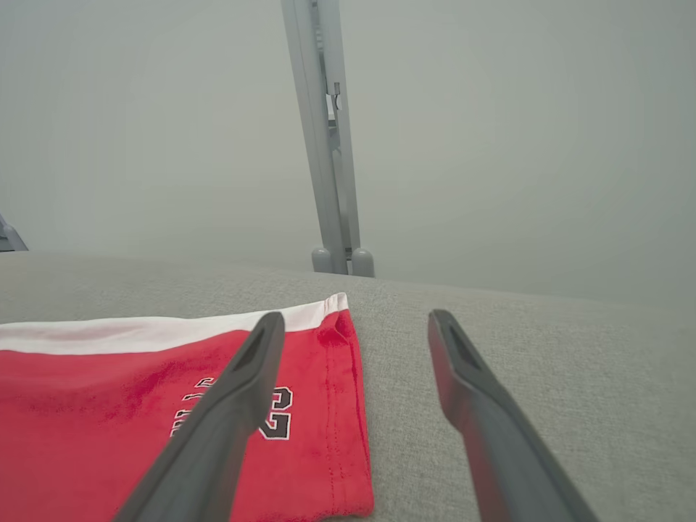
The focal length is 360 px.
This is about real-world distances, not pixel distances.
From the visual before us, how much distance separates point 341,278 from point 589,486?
248 mm

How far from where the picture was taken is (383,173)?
1.848 feet

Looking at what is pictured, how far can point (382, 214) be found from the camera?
23.58 inches

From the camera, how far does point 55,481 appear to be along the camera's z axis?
152mm

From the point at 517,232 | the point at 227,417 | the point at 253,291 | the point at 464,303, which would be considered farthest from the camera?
the point at 517,232

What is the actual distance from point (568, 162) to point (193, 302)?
0.476 meters

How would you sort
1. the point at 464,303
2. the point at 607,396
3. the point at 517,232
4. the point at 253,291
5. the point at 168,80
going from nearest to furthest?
the point at 607,396
the point at 464,303
the point at 253,291
the point at 517,232
the point at 168,80

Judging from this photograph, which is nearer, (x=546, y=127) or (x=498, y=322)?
(x=498, y=322)

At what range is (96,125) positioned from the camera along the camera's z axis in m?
0.693

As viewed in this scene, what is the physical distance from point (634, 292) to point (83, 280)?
72.3 centimetres

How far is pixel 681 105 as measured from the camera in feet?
1.295

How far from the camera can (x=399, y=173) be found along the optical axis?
55.4 centimetres

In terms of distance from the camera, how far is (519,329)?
255 mm

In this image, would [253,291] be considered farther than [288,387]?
Yes

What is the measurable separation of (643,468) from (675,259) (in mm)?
451

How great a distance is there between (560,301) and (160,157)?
695 millimetres

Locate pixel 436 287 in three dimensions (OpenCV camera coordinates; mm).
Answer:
(79, 24, 322)

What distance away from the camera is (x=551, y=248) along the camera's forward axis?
0.527 metres

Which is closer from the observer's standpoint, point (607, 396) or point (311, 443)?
point (311, 443)

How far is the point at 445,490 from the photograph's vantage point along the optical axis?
0.155 meters

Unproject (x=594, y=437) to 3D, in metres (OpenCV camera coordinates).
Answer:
(0.126, 0.090, 0.172)

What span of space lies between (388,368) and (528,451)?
169 mm

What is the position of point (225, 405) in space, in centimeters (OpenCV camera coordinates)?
(-2.5, 2.9, 7.1)
